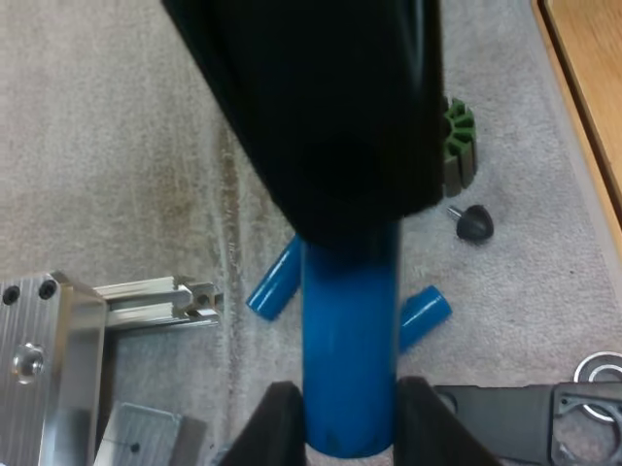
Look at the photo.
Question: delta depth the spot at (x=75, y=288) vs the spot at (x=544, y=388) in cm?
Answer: about 4.5 centimetres

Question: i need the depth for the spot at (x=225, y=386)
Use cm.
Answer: about 32.2 centimetres

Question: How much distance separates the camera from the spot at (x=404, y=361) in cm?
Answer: about 30.3 centimetres

